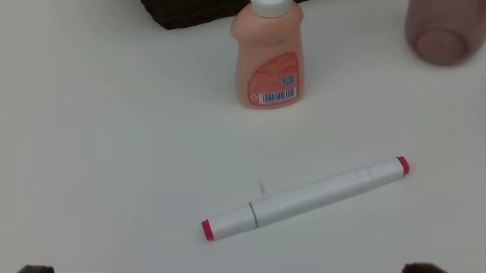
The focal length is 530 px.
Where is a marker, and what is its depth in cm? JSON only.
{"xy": [305, 196], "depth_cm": 38.4}
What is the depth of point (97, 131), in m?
0.448
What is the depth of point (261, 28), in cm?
37.8
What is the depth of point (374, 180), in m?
0.389
